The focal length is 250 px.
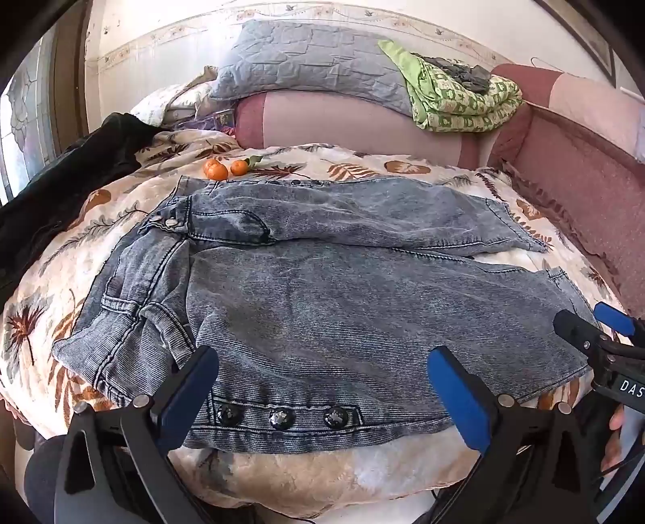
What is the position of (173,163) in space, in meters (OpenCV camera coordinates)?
(-0.328, -0.252, 0.435)

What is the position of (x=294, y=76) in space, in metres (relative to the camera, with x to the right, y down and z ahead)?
(-0.076, -0.559, 0.518)

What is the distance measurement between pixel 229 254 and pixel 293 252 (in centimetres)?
6.3

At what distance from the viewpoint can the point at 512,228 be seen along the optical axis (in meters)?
0.348

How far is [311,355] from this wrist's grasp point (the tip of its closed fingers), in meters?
0.029

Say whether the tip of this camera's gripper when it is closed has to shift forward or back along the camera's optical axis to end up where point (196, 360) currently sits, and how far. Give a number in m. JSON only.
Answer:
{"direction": "back", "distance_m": 0.043}

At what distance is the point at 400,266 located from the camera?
24.2 centimetres

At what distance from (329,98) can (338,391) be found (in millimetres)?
728

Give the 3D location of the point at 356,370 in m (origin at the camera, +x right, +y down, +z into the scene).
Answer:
(0.023, 0.060, 0.151)

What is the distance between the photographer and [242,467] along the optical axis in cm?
11.3

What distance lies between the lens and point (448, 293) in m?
0.211

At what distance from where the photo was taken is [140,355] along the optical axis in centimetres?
12.7

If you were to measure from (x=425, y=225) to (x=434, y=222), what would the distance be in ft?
0.051

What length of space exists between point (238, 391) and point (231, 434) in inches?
1.08

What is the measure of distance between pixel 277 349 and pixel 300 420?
0.156ft

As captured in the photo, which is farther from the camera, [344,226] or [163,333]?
[344,226]

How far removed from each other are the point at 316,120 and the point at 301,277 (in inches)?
23.01

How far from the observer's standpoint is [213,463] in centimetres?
11.1

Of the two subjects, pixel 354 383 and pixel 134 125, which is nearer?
pixel 354 383

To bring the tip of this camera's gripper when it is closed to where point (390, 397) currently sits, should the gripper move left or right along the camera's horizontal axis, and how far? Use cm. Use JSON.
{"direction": "right", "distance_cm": 4.4}

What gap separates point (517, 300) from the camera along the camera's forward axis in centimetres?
20.9

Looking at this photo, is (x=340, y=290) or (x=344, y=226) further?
(x=344, y=226)

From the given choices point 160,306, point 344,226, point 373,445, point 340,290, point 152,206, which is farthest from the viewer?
point 152,206

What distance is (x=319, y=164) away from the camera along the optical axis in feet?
1.571

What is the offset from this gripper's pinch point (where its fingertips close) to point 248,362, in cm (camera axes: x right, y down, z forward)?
(-4.3, 1.6, 0.7)

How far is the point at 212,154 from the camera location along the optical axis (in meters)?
0.512

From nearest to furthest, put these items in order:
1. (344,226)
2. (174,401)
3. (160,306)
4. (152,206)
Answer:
(174,401), (160,306), (344,226), (152,206)
